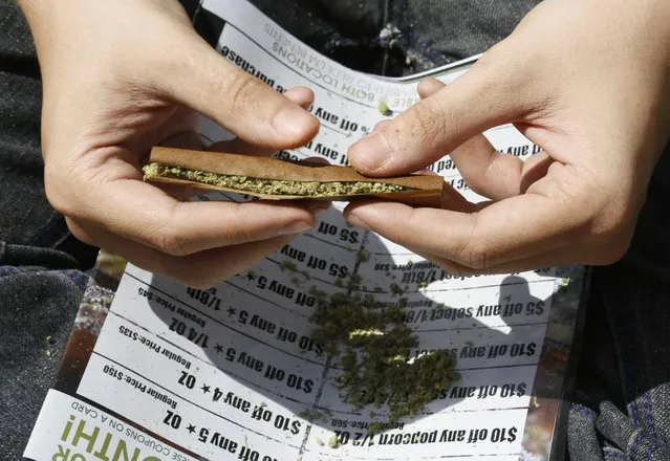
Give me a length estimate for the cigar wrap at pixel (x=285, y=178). It measures roughly 0.105 meters.
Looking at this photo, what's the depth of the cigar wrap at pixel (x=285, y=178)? Depth: 0.420 meters.
